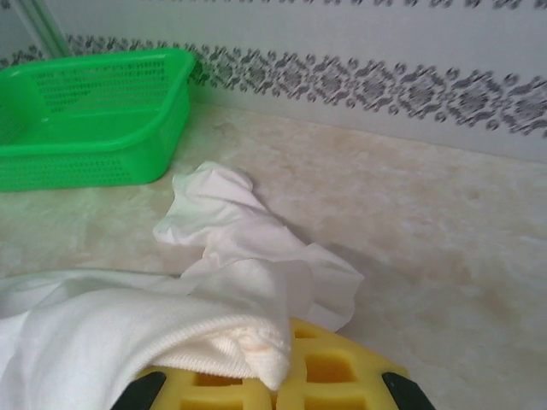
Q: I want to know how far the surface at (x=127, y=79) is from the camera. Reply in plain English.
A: Relative to the camera, the surface at (x=127, y=79) sits at a depth of 56.7 centimetres.
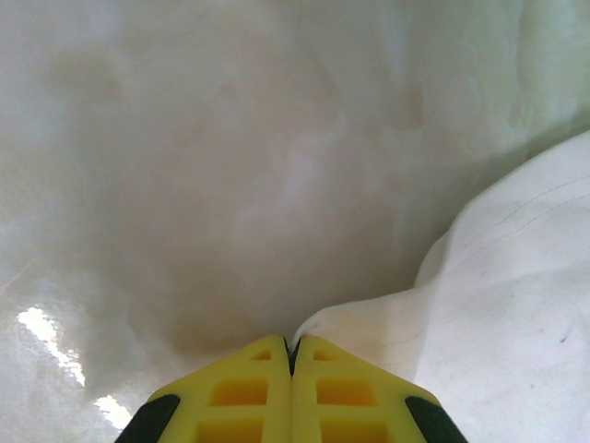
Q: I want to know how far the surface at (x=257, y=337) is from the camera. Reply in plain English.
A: Relative to the camera, the surface at (x=257, y=337) sits at a depth of 9.9 centimetres.
